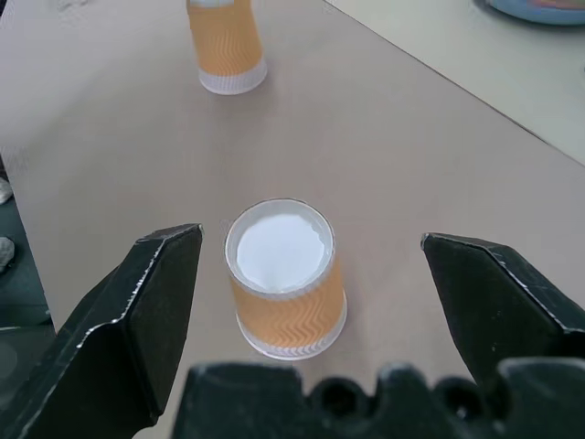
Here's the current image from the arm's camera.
Input: So how far is pixel <127, 420> from pixel <452, 319> (centimeters)?
Output: 7.4 centimetres
Input: So how far is pixel <16, 188> from pixel <105, 153> (centimeters)?
Output: 7.8 centimetres
Input: So how far is pixel <388, 154> from pixel <236, 383> (centimeters)?
Output: 28.4 centimetres
Input: I need to know which of pixel <236, 383> and pixel <16, 188> is farther from the camera.
Output: pixel <16, 188>
Input: how far away is pixel <452, 319> from the camera in this shot
In centimeters, please.
Output: 8.9 centimetres
Input: Does pixel <127, 420> or pixel <388, 154> sit farther from the camera?
Output: pixel <388, 154>
Input: the depth at pixel <218, 183> (centimeters)?
Output: 29.8 centimetres
Input: Let me know the depth of pixel <105, 153>. In centimeters, please.
Output: 32.5 centimetres
